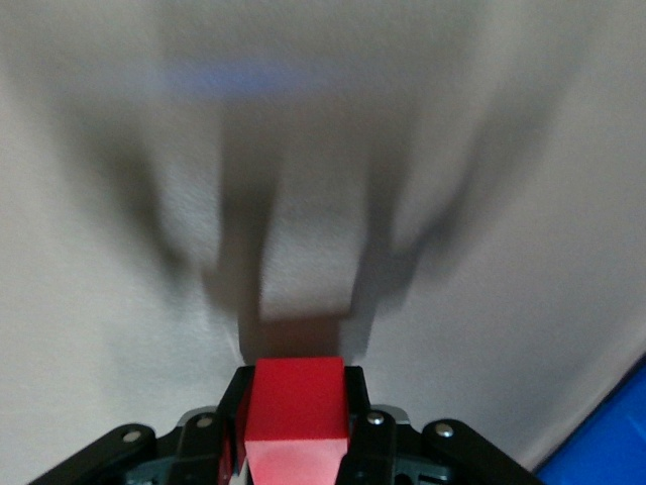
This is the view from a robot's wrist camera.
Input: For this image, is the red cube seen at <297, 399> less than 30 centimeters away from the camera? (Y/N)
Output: Y
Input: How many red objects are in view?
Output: Just one.
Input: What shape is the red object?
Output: A block with flat faces, like a cube.
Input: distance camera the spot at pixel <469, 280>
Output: The picture puts the spot at pixel <469, 280> at a depth of 15.0 centimeters.
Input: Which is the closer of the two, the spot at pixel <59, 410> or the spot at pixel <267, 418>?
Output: Between the spot at pixel <59, 410> and the spot at pixel <267, 418>, the one closer to the camera is the spot at pixel <267, 418>.
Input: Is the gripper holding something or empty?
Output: The gripper is holding something between its jaws.
